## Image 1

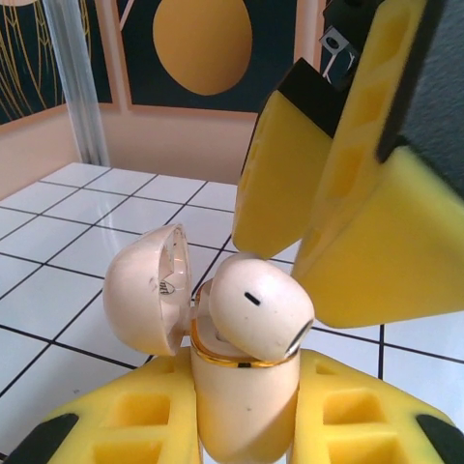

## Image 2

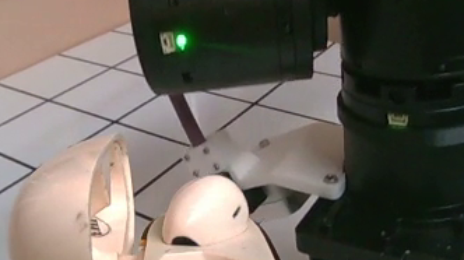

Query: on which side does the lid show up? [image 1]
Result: Left
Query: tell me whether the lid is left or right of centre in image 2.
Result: Left
